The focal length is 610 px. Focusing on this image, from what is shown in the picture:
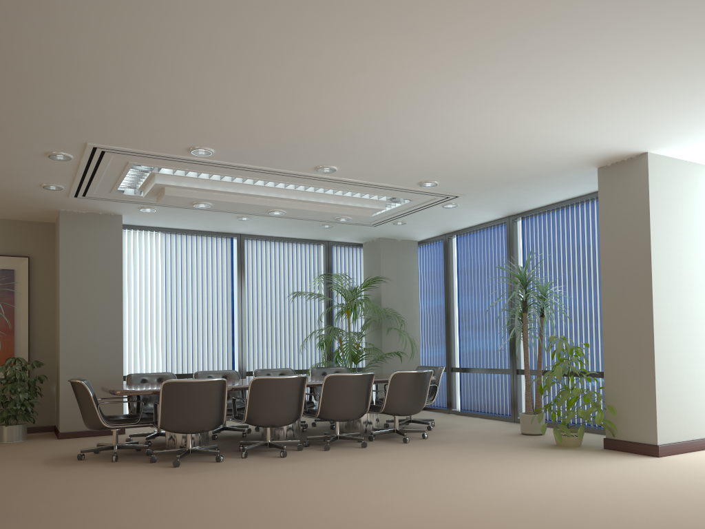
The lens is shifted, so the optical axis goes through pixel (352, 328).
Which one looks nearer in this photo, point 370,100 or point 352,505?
point 352,505

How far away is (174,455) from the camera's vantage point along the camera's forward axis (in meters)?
6.57

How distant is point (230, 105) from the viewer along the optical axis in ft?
15.6

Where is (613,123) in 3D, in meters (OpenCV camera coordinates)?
(2.28, -1.79, 5.29)

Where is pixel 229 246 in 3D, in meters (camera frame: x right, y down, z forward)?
(-2.02, -1.36, 10.00)

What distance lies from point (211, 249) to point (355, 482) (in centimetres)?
588

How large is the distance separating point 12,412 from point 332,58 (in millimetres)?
6245

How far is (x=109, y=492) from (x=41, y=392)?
4.59 m

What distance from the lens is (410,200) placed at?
7935 mm

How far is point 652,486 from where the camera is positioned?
4762 mm

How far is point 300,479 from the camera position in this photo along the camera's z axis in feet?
17.2

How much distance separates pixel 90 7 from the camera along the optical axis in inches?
133

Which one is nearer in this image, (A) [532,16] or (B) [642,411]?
(A) [532,16]

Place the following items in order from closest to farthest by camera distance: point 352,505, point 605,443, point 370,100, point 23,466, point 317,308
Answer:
point 352,505
point 370,100
point 23,466
point 605,443
point 317,308

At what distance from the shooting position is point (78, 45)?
3784mm

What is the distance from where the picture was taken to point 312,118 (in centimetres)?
504

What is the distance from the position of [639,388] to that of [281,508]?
3.95 metres

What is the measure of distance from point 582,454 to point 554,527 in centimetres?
272

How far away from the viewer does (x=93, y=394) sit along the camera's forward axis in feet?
20.4

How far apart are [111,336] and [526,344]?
553cm

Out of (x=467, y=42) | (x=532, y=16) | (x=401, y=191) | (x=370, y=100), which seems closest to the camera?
(x=532, y=16)

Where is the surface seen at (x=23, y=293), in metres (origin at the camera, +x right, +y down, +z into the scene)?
(-4.67, -0.50, 8.62)
